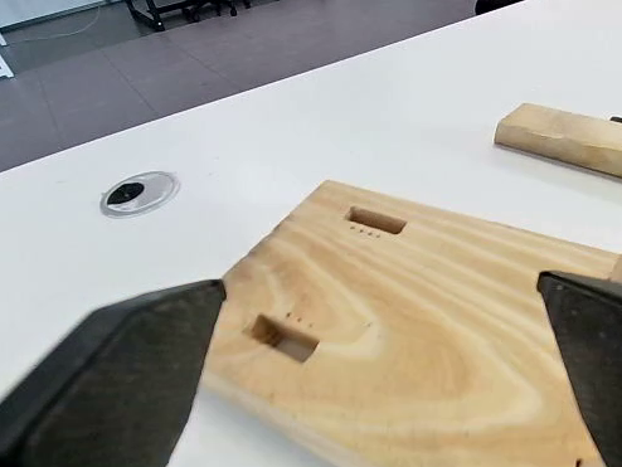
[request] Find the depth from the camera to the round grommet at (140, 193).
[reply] 33.4 centimetres
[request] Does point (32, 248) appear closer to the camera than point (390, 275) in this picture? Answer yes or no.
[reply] no
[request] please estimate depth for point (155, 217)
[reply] 30.7 centimetres
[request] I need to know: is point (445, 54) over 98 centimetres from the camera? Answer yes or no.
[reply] no
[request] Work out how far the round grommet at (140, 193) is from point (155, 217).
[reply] 3.9 centimetres
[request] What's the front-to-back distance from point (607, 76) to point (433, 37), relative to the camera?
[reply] 14.3 centimetres
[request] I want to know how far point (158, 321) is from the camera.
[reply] 7.4 centimetres
